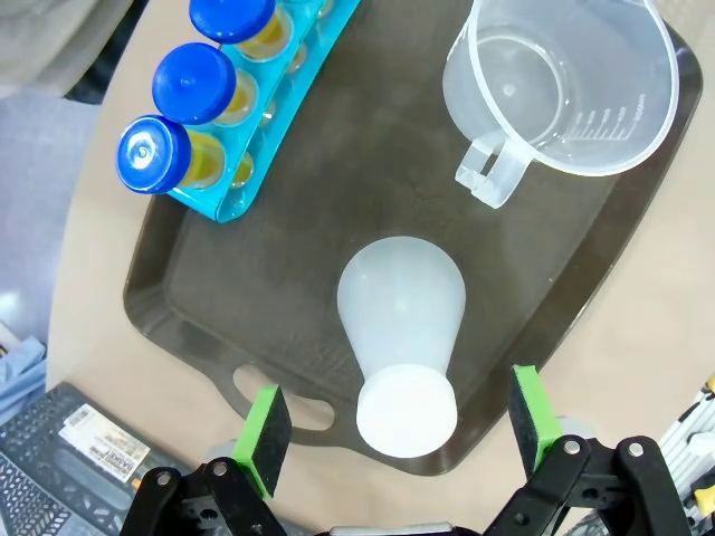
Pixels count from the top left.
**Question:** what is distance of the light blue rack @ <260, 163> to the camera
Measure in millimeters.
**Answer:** Approx. 244 millimeters

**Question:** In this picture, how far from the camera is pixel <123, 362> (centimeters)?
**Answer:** Approx. 32.4 centimeters

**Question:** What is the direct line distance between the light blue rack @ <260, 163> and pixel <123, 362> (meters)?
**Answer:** Approx. 0.231 meters

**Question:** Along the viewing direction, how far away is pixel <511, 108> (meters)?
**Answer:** Approx. 0.233 meters

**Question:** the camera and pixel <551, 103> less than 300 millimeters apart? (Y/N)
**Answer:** Y

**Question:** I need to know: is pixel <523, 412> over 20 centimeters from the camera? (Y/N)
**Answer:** N

